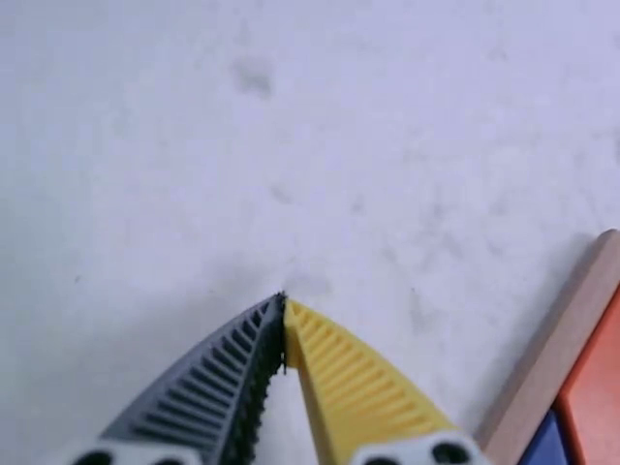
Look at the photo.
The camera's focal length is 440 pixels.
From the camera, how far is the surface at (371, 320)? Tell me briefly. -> It's about 14cm away.
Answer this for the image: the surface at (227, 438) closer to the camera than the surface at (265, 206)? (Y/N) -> Y
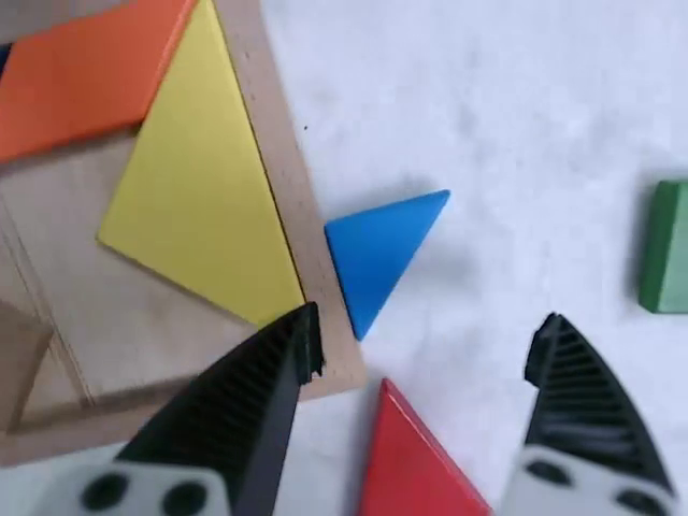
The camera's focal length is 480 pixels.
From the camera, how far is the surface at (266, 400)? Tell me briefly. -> It's about 9cm away.
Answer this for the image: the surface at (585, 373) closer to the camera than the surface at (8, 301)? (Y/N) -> Y
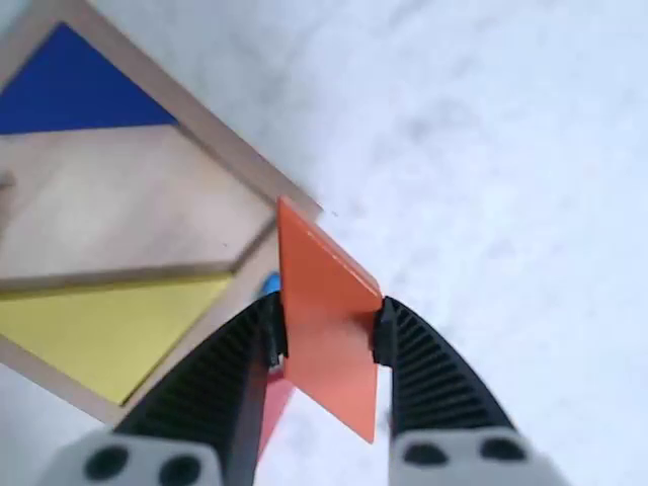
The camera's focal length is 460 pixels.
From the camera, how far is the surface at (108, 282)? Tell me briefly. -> It's about 17cm away.
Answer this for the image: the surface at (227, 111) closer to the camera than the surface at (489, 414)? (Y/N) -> N
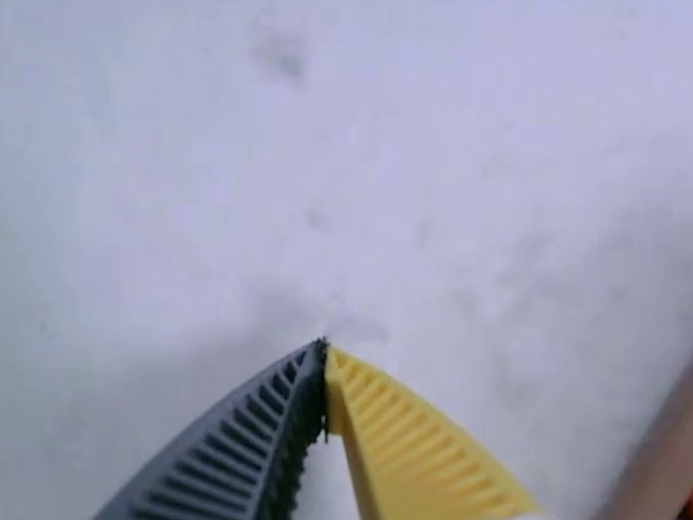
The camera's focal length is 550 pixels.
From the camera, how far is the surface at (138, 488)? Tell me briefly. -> It's about 8cm away.
